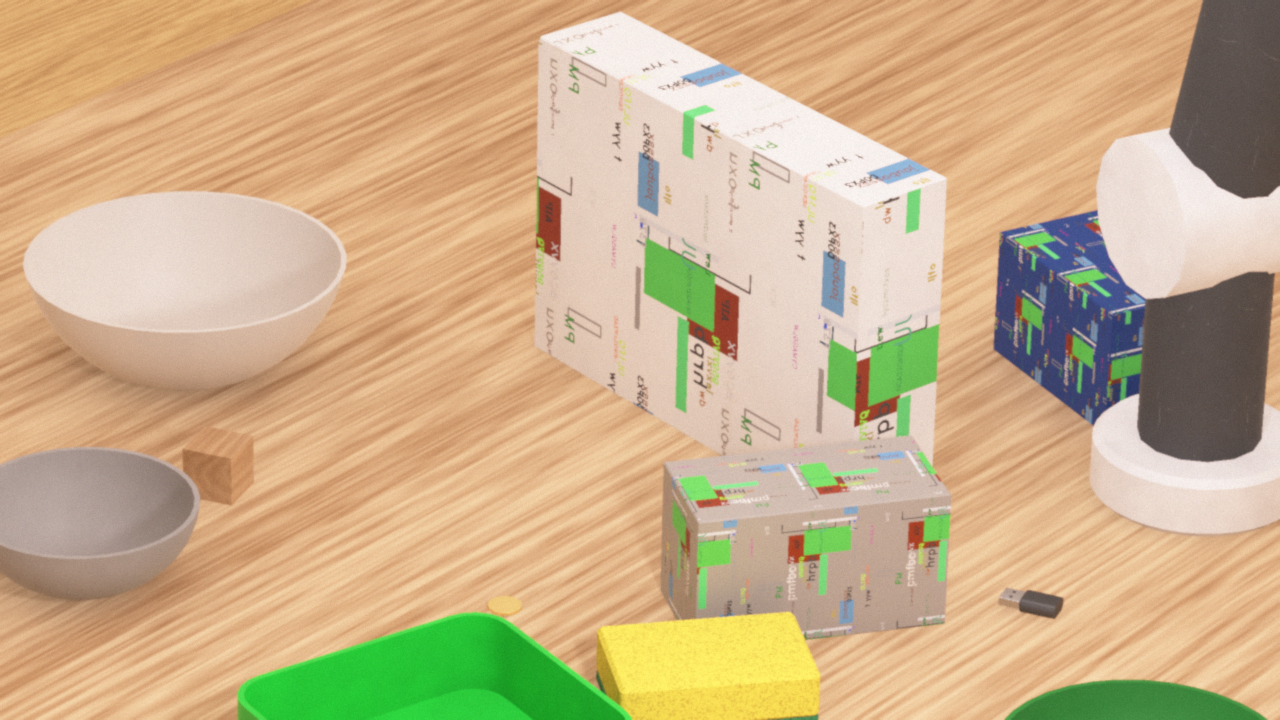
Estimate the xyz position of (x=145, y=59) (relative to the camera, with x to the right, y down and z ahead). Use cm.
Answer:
(-46.3, -28.2, 530.3)

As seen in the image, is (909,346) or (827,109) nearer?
(909,346)

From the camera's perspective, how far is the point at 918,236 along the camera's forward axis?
3016 mm

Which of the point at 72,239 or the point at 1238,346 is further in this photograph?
the point at 72,239

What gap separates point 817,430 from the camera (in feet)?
10.057

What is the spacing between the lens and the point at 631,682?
2.857m

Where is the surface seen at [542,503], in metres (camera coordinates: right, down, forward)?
(-0.053, 0.078, 3.089)

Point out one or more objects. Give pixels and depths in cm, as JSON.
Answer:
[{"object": "sponge", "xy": [710, 669], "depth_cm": 287.0}, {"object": "plug", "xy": [1032, 602], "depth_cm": 298.6}]

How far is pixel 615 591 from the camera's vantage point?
300.3 centimetres

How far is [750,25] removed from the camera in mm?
3674

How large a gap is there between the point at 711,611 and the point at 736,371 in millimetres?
213

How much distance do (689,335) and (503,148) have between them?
1.306 feet

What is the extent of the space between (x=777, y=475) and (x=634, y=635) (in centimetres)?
12.5

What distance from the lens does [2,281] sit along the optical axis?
10.886 feet

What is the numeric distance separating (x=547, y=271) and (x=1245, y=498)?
43.3 cm

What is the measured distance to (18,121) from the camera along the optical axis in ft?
16.973

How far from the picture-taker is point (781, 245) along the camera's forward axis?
3.045 metres

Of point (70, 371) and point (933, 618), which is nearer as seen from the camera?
point (933, 618)
